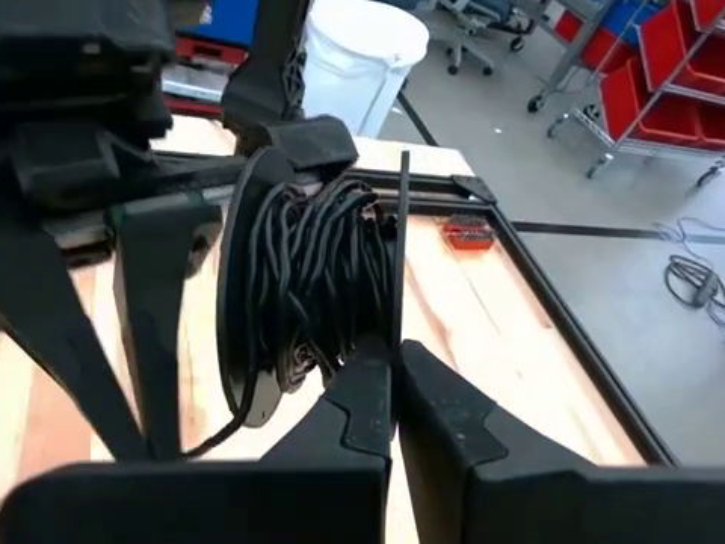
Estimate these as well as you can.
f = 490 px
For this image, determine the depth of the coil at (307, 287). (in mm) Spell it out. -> one hundred nineteen millimetres
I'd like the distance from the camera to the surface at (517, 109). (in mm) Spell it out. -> three thousand three hundred fifty-nine millimetres
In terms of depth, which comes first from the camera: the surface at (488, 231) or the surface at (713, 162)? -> the surface at (488, 231)
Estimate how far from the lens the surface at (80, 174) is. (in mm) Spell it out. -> one hundred twenty millimetres
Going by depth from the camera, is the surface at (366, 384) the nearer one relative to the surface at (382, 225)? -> yes
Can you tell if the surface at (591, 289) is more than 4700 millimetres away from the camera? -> no
